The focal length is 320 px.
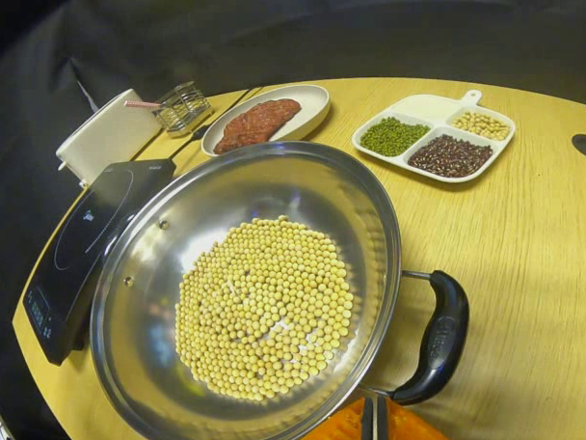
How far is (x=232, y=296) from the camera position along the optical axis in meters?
0.256

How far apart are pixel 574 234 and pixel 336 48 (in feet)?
1.666

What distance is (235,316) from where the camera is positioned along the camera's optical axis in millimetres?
243

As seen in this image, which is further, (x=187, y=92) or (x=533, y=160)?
(x=187, y=92)

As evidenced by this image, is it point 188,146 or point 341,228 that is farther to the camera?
point 188,146

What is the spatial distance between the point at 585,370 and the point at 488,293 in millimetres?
100

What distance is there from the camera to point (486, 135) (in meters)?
0.280

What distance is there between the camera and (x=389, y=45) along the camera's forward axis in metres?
0.432

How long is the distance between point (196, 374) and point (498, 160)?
36.8 centimetres

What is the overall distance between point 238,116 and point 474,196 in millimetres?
404

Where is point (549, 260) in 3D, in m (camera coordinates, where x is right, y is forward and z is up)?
(0.195, 0.175, -0.027)

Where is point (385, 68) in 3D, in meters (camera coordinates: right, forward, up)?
(0.138, 0.477, 0.315)

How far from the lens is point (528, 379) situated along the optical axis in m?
0.127

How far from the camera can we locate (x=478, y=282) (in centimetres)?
19.1

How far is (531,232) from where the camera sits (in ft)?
0.648

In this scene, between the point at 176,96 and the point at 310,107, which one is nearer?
the point at 310,107

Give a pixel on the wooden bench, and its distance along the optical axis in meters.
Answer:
(578, 305), 0.142 meters

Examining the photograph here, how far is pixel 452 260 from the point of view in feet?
0.698
